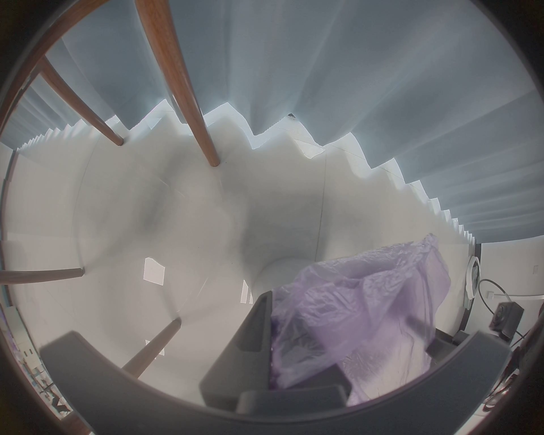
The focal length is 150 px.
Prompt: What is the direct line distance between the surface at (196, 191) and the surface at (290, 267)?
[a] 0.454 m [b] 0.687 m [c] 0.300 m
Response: [c]

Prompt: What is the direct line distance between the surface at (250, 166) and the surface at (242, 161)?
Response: 0.027 m

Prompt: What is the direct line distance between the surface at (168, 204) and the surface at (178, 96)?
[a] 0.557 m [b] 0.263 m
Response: [b]

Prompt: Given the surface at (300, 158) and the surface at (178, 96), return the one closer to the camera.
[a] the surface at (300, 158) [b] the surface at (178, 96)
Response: [b]

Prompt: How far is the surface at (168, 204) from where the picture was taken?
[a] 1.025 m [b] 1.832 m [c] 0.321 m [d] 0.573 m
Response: [c]

